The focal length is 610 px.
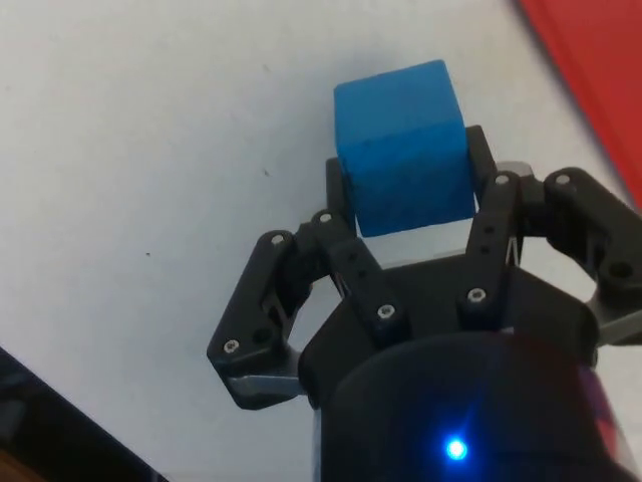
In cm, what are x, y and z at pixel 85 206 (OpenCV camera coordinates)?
(-16.0, -3.1, 41.5)

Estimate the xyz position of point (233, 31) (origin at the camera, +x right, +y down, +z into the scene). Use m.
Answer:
(-0.048, -0.119, 0.332)

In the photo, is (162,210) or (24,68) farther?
(162,210)

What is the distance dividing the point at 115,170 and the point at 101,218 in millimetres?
44

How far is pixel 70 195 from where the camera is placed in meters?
0.409

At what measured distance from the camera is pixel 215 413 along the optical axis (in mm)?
565

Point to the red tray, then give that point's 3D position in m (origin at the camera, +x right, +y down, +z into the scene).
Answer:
(592, 75), at (0.145, -0.095, 0.332)

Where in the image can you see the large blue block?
[402, 146]

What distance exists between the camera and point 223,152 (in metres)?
0.381

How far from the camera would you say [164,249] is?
437 millimetres

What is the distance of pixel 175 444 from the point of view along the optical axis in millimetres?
602

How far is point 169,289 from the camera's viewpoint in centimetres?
46.3

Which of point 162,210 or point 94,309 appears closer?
point 162,210

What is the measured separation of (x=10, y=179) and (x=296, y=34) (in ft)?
0.707

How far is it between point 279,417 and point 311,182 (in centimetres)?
26.5

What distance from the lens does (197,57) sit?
0.342 metres

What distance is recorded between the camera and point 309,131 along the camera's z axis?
36.8cm

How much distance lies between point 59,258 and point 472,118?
0.998 feet

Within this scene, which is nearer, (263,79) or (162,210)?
(263,79)
